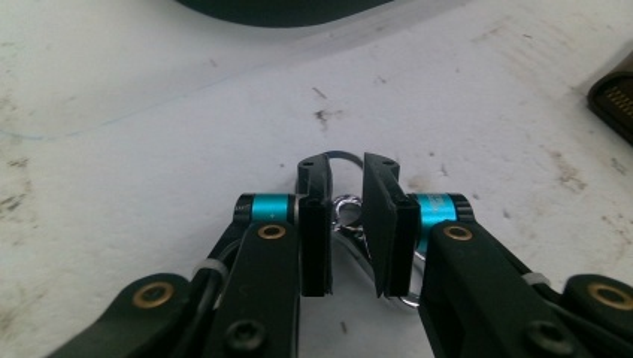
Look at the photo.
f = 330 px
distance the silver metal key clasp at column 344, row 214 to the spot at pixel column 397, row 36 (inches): 4.9
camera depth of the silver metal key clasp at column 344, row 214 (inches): 4.2
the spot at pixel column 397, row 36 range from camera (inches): 7.2
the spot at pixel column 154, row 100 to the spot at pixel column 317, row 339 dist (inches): 4.5
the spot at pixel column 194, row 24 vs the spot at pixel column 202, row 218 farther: spot at pixel column 194, row 24
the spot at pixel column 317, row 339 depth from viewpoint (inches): 4.0
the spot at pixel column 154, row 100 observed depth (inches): 5.4
